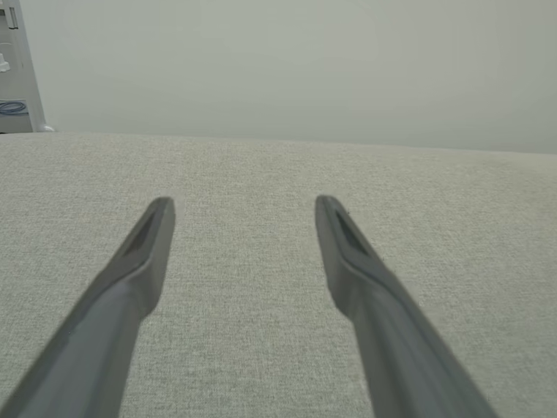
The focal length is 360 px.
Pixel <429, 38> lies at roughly 623 millimeters from the camera.
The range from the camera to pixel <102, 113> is 632 millimeters.
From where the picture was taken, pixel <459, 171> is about 442 millimeters away.
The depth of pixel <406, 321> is 70 millimeters.
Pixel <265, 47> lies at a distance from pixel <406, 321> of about 606 millimeters.
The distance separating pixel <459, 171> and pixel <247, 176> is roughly 255 millimeters.
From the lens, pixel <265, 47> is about 596 millimeters away.
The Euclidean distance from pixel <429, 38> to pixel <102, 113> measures 601 millimeters.
